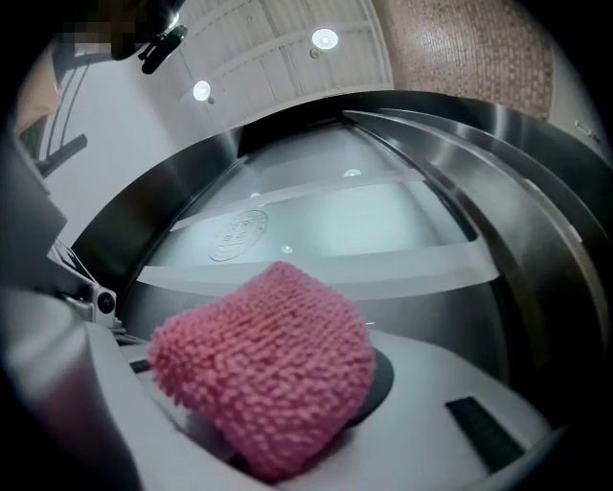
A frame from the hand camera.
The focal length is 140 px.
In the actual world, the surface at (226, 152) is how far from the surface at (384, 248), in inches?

42

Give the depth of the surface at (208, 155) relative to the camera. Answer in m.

0.64

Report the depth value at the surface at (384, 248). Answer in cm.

14

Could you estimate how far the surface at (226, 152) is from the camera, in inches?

31

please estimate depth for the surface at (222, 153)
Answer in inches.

29

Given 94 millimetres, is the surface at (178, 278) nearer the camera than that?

No.

